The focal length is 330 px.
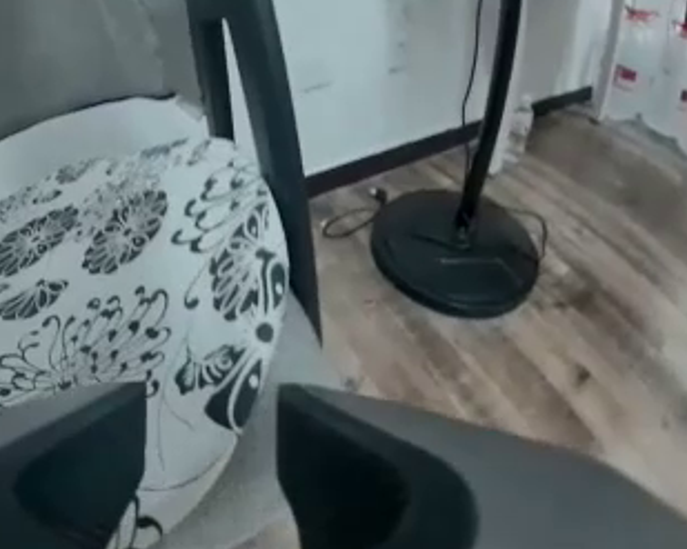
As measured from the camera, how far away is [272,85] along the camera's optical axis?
0.150 metres

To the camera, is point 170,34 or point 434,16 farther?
point 434,16

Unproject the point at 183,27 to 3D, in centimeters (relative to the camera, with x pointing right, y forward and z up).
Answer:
(-11.0, 19.6, 19.3)

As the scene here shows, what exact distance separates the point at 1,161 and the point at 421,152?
1234 mm

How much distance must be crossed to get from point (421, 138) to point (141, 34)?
1028mm

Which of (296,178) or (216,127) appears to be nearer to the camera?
(296,178)

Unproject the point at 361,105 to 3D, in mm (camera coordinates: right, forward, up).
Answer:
(73, 906, 467)

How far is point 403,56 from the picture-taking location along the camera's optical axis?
0.878 m

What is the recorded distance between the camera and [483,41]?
39.61 inches

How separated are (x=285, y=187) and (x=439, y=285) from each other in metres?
0.633

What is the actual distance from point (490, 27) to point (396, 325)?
100.5cm

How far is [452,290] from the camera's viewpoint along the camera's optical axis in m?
0.762

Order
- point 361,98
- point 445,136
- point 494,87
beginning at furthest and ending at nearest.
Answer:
point 445,136 > point 361,98 > point 494,87

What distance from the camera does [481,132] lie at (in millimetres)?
653

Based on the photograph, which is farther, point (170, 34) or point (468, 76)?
point (468, 76)

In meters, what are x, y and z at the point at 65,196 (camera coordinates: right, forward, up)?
(-0.261, 0.239, 0.070)

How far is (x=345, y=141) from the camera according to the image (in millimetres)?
958

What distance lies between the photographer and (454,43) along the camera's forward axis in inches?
37.27

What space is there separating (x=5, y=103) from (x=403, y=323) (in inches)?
31.47

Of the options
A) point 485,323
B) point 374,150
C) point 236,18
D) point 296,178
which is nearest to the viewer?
point 236,18

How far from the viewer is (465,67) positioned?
1.034 m

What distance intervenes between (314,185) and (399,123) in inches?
13.24

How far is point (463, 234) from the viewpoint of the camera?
0.807 meters
